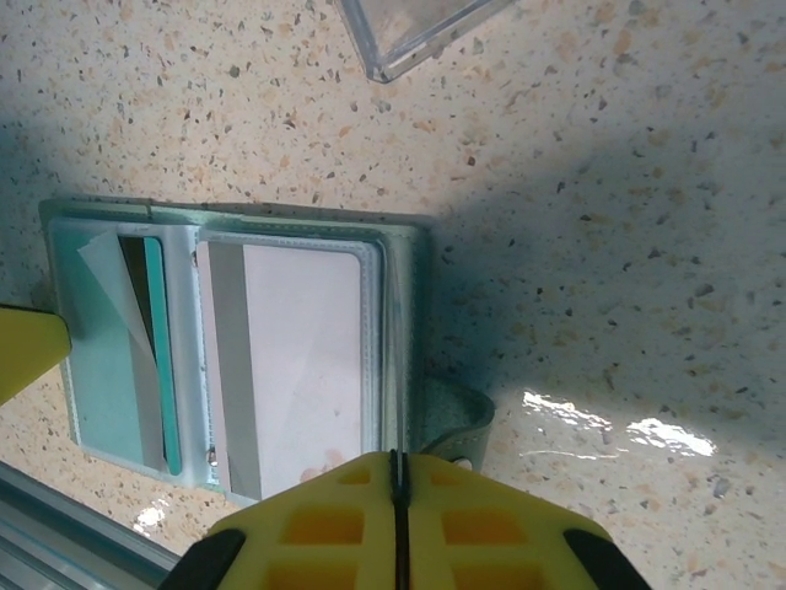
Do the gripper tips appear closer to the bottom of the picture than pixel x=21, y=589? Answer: No.
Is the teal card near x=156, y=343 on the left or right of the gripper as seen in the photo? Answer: It's left for the teal card near x=156, y=343.
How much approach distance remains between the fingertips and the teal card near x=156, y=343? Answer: 2.8 inches along the approach axis.
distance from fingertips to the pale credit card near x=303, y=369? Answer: I'd put it at 2.2 inches.
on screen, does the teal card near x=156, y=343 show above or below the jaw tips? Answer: In the picture, the teal card near x=156, y=343 is above the jaw tips.
